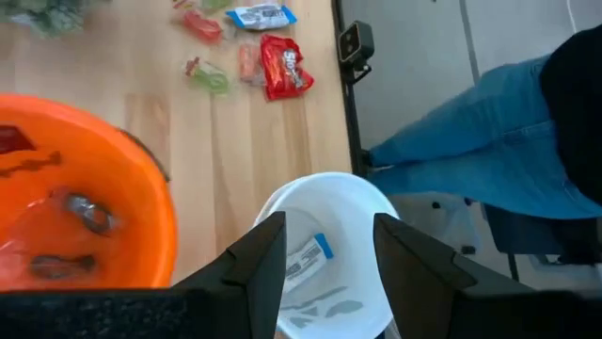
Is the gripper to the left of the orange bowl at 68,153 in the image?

no

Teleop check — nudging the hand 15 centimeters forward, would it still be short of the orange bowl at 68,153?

no

